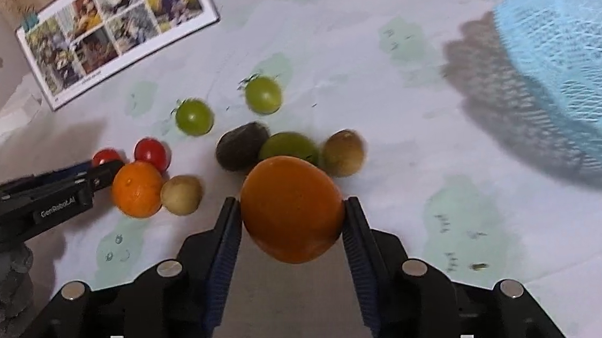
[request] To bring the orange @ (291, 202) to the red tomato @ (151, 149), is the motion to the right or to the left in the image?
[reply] left
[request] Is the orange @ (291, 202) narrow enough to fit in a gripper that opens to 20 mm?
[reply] no
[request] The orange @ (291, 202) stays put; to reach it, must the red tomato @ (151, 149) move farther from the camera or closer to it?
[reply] closer
